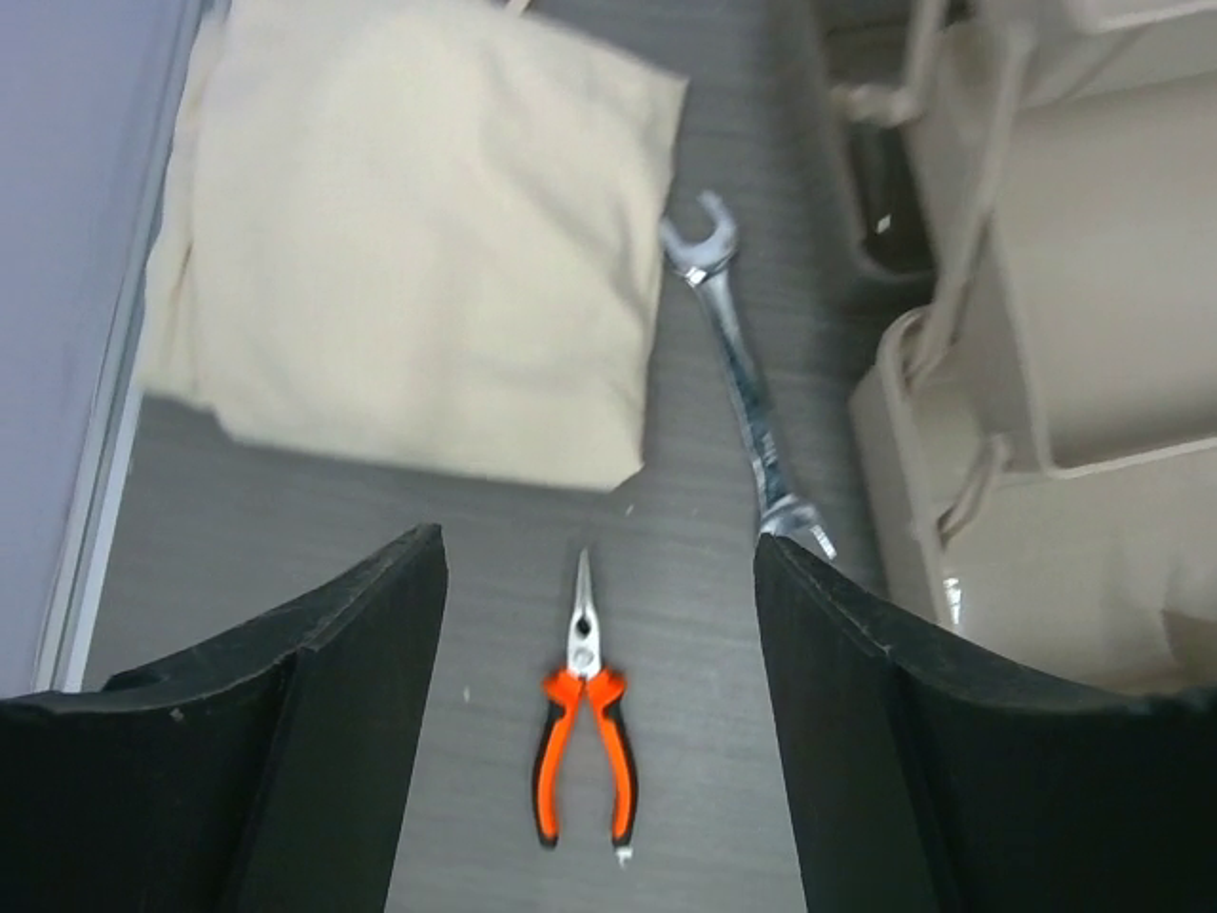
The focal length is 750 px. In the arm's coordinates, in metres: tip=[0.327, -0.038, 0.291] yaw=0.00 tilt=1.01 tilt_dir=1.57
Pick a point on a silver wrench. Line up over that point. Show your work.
Silver wrench: pixel (788, 514)
Spot straight below the gripper: (601, 550)
Gap right in the picture ≈ 0.104 m
Gap up in the picture ≈ 0.022 m
Picture right, in the arm's axes = (cos(yaw), sin(yaw)) = (cos(0.00), sin(0.00)) = (1.000, 0.000)
Picture up, in the arm's axes = (-sin(yaw), cos(yaw)) = (0.000, 1.000)
Move = gap right × picture right + gap up × picture up = 0.104 × (1.000, 0.000) + 0.022 × (0.000, 1.000) = (0.104, 0.022) m
New position = tip + move = (0.327, -0.038) + (0.104, 0.022) = (0.431, -0.016) m
Distance to move = √(0.104² + 0.022²) = 0.106 m
Lined up before the move (within 0.02 m)? 0.106 ≥ 0.02, so no
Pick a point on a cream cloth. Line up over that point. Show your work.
Cream cloth: pixel (407, 265)
Spot straight below the gripper: (601, 550)
Gap right in the picture ≈ -0.104 m
Gap up in the picture ≈ 0.146 m
Picture right, in the arm's axes = (cos(yaw), sin(yaw)) = (cos(0.00), sin(0.00)) = (1.000, 0.000)
Picture up, in the arm's axes = (-sin(yaw), cos(yaw)) = (0.000, 1.000)
Move = gap right × picture right + gap up × picture up = -0.104 × (1.000, 0.000) + 0.146 × (0.000, 1.000) = (-0.104, 0.146) m
New position = tip + move = (0.327, -0.038) + (-0.104, 0.146) = (0.223, 0.108) m
Distance to move = √((-0.104)² + 0.146²) = 0.179 m
Lined up before the move (within 0.02 m)? 0.179 ≥ 0.02, so no
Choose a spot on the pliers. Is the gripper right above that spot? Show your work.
Pliers: pixel (584, 676)
Spot straight below the gripper: (601, 550)
Gap right in the picture ≈ -0.008 m
Gap up in the picture ≈ -0.067 m
Picture right, in the arm's axes = (cos(yaw), sin(yaw)) = (cos(0.00), sin(0.00)) = (1.000, 0.000)
Picture up, in the arm's axes = (-sin(yaw), cos(yaw)) = (0.000, 1.000)
Move = gap right × picture right + gap up × picture up = -0.008 × (1.000, 0.000) + (-0.067) × (0.000, 1.000) = (-0.008, -0.067) m
New position = tip + move = (0.327, -0.038) + (-0.008, -0.067) = (0.319, -0.105) m
Distance to move = √((-0.008)² + (-0.067)²) = 0.067 m
Lined up (within 0.02 m)? 0.067 ≥ 0.02, so no
